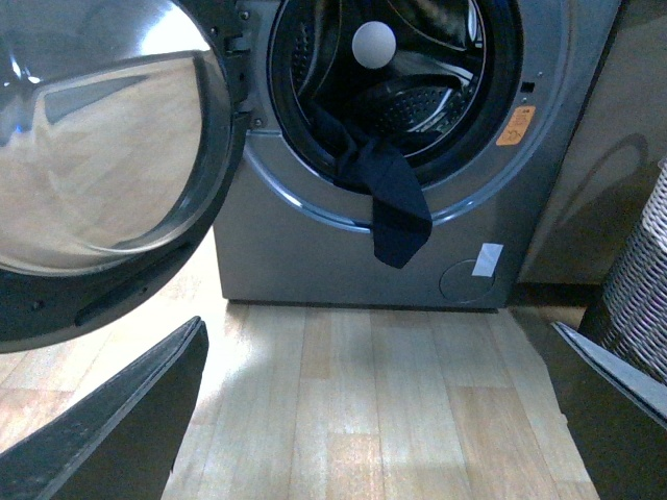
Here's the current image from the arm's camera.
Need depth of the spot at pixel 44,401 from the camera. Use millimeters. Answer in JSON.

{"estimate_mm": 703}

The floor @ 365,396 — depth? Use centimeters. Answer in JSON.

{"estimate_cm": 74.7}

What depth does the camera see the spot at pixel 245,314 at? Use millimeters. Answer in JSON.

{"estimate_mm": 886}

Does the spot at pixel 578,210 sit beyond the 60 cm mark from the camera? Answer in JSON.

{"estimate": true}

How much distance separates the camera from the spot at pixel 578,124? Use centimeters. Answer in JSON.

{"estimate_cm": 69.4}

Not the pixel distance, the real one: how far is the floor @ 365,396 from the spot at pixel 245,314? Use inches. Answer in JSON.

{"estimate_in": 12.2}

